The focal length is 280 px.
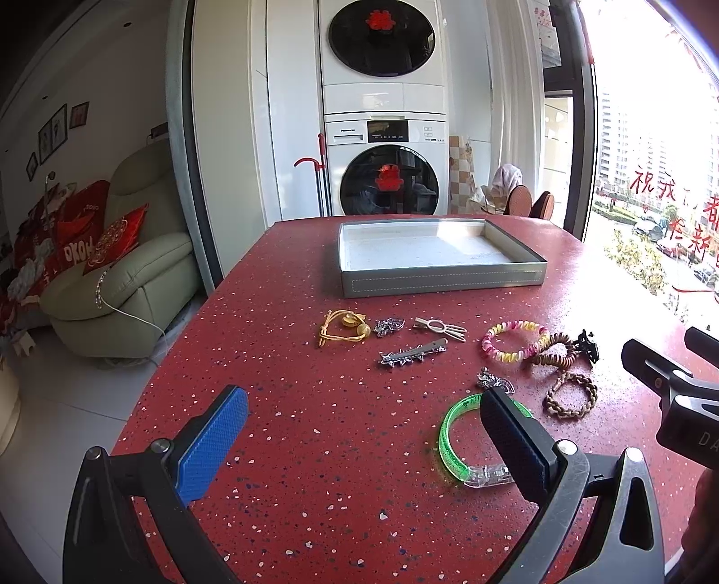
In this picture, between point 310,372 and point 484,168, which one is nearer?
point 310,372

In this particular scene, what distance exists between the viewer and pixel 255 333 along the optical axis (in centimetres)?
29.0

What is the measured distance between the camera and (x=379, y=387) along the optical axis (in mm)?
219

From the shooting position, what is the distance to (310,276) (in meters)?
0.394

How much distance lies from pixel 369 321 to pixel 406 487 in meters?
0.179

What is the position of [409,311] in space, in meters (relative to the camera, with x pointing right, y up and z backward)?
(0.053, -0.005, -0.307)

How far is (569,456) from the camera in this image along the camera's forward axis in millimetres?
55

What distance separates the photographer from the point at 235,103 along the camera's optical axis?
29.96 inches

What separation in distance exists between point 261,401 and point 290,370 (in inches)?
1.60

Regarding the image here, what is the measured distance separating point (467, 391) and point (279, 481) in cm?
15.8

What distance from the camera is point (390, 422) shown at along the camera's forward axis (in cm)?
19.0

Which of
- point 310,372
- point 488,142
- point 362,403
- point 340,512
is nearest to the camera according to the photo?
point 340,512

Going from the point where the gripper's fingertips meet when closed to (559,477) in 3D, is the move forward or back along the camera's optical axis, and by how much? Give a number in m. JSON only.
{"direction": "back", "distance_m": 0.080}

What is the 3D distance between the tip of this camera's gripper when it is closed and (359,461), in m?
0.075

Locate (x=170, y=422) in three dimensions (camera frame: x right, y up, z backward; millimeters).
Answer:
(-168, -102, -185)

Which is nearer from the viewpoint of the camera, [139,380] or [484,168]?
[139,380]

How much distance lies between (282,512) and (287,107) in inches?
56.54

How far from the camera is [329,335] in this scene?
0.853 feet

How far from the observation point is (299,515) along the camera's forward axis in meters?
0.130

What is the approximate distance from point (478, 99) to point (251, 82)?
1169mm

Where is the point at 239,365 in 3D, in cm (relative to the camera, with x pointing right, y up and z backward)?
(-12.0, -5.6, -24.8)

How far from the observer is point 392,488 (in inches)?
5.73

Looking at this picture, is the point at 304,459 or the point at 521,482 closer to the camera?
the point at 521,482

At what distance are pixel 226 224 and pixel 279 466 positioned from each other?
44.06 inches

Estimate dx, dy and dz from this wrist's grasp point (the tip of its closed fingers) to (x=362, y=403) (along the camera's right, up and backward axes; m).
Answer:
(0.001, -0.040, -0.076)

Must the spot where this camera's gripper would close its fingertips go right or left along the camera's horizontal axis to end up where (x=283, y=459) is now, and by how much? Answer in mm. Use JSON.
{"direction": "left", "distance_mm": 54}

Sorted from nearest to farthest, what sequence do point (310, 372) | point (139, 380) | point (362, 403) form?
point (362, 403) < point (310, 372) < point (139, 380)
